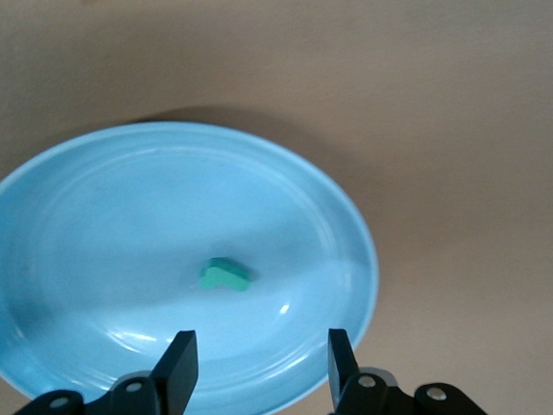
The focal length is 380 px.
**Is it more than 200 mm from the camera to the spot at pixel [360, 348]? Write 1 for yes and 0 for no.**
1

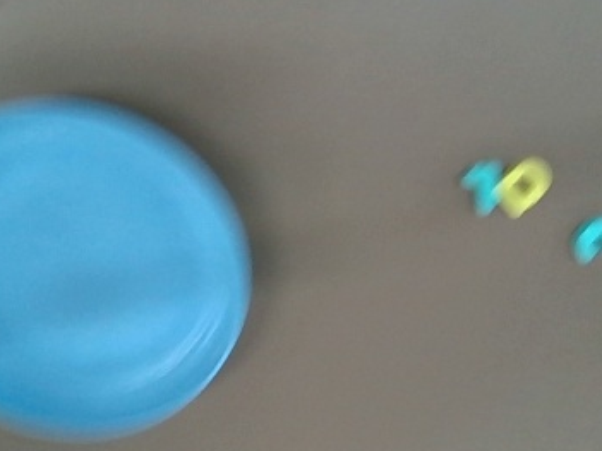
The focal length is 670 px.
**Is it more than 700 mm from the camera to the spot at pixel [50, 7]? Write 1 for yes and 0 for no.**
0

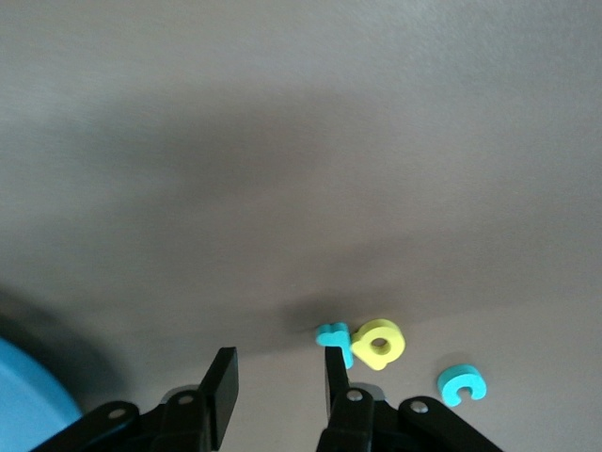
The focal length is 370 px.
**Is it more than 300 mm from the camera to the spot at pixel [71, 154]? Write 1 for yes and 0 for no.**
0

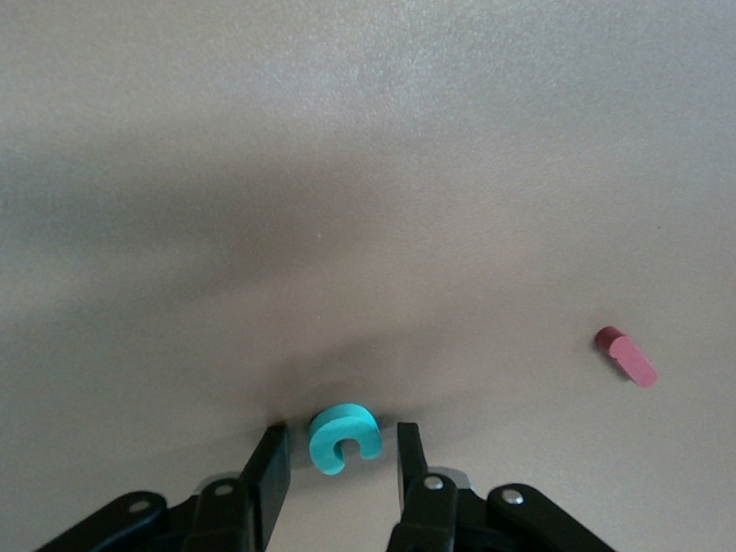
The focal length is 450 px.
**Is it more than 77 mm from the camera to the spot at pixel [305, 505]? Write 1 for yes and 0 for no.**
1

